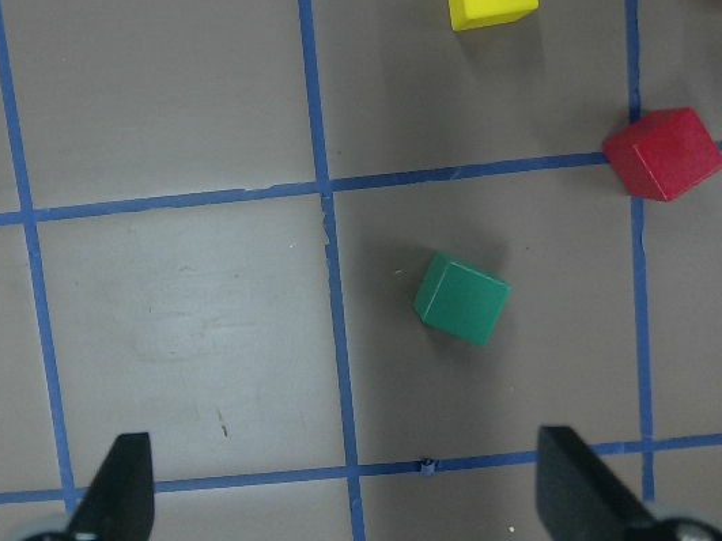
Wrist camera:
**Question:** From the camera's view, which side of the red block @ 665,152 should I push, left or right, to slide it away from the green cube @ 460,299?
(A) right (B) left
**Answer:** B

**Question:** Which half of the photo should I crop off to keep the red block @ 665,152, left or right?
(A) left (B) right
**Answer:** A

